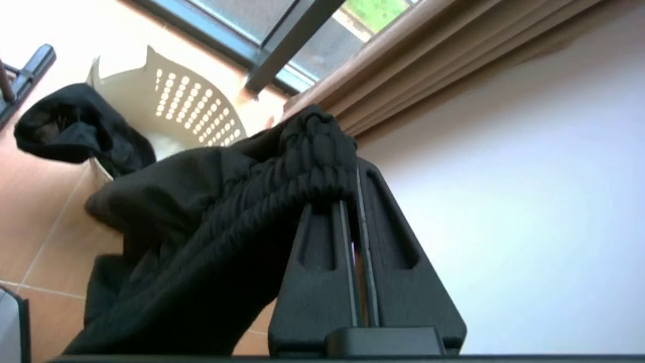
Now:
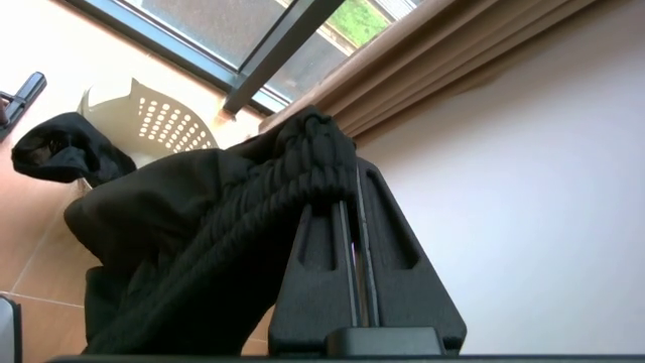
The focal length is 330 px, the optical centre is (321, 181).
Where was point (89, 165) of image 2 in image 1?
[100, 144]
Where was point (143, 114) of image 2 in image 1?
[160, 89]
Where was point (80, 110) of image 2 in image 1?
[89, 81]
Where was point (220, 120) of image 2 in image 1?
[242, 100]
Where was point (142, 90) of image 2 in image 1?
[159, 60]
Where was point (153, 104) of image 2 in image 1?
[171, 77]
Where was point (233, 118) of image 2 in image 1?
[255, 98]
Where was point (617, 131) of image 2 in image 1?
out of view
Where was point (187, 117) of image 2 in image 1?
[209, 92]
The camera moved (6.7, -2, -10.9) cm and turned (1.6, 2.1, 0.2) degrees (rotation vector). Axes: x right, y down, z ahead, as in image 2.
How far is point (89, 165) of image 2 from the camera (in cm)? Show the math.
Same point in image 1: (100, 144)
Lens distortion: small
With the camera's turn undone = (100, 144) rotated by (-1.6, -2.1, -0.2) degrees = (83, 153)
Parallax in y = 153 - 165 = -12 px
Pixels from centre = 153 - 181 = -28 px
Depth = (focal length * move down - pixels from centre * move ahead) / parallax = (330 * (-2) - (-28) * (-10.9)) / (-12) = (-660 - 305.2) / (-12) = -965.2 / (-12) = 80.4 cm
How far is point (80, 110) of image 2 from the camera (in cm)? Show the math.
Same point in image 1: (89, 81)
Lens distortion: small
With the camera's turn undone = (89, 81) rotated by (-1.6, -2.1, -0.2) degrees = (72, 89)
Parallax in y = 89 - 110 = -21 px
Pixels from centre = 89 - 181 = -92 px
Depth = (focal length * move down - pixels from centre * move ahead) / parallax = (330 * (-2) - (-92) * (-10.9)) / (-21) = (-660 - 1002.8) / (-21) = -1662.8 / (-21) = 79.2 cm
